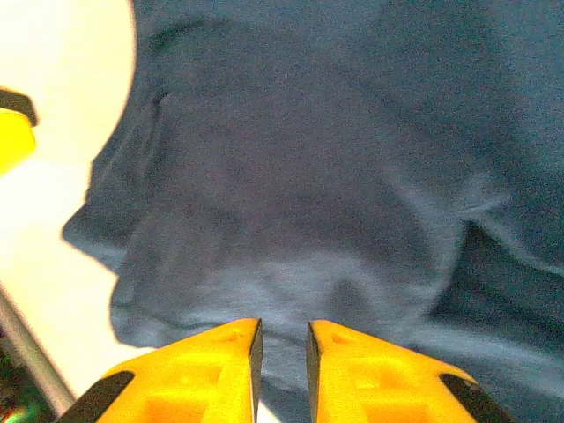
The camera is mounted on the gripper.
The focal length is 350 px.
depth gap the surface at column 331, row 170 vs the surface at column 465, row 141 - 24 mm
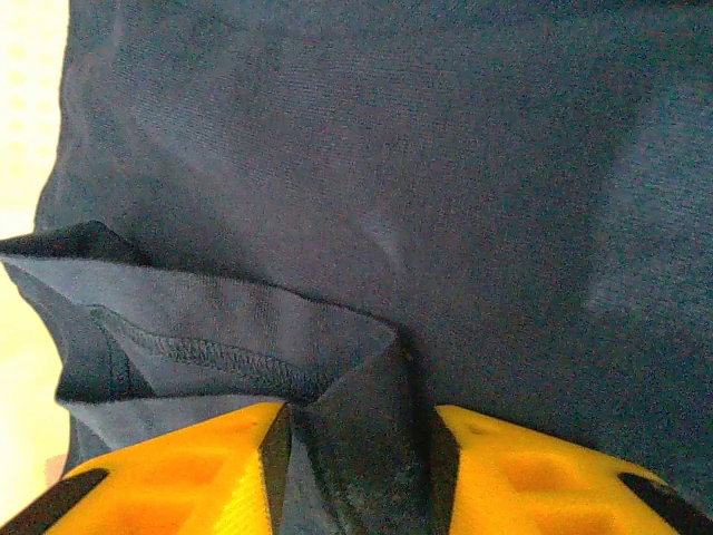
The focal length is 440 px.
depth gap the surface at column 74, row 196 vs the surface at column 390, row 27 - 77 mm
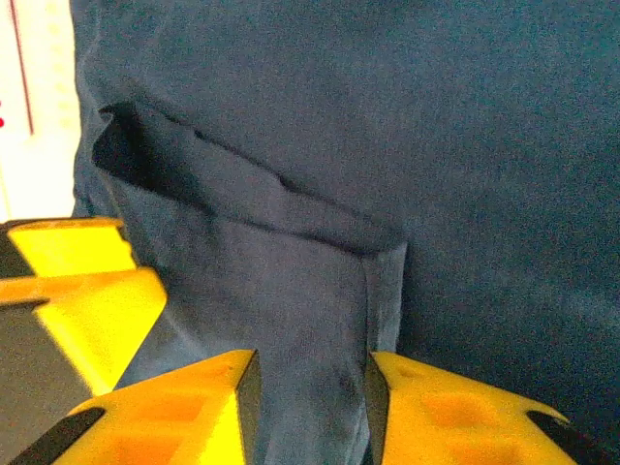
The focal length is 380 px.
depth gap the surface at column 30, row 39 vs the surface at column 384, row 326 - 174 mm
